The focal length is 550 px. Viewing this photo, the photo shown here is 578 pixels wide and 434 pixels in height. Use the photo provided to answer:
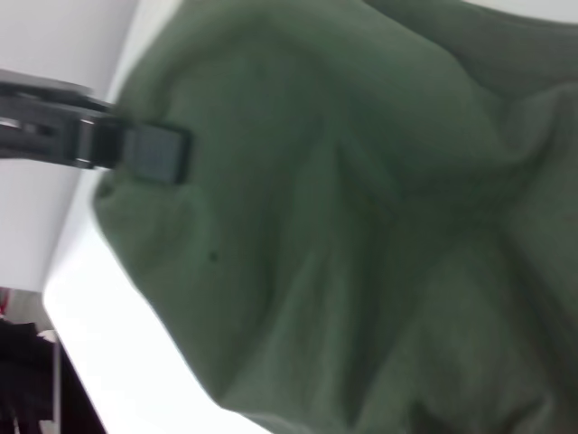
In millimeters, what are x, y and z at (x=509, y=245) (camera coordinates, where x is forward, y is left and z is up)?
(208, -81, -10)

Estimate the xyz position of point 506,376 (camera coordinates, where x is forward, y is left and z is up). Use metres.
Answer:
(0.197, -0.075, -0.056)

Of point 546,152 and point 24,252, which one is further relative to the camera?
point 24,252

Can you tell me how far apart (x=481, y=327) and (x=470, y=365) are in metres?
0.01

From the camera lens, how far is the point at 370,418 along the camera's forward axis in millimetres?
230

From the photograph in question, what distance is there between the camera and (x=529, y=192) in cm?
20.8

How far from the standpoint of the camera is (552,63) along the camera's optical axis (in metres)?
0.21

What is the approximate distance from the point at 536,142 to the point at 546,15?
5.8 centimetres

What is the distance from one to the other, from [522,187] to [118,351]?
1.180 ft

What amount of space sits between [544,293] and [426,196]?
0.07 meters

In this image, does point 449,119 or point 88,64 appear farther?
point 88,64

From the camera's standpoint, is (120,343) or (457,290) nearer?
(457,290)

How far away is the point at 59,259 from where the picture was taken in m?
0.63

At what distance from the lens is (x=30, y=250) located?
635 mm

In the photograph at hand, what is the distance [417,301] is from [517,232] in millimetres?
51

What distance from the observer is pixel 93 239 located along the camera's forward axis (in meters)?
0.56

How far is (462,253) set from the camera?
0.22m

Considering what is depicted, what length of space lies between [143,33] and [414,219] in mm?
461

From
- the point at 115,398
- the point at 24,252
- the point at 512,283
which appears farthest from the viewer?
the point at 24,252

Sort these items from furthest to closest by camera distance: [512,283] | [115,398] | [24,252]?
[24,252] → [115,398] → [512,283]

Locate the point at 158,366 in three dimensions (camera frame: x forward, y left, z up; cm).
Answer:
(40.1, 9.9, -10.8)

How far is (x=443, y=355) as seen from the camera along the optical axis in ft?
0.71

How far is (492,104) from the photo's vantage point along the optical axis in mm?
230
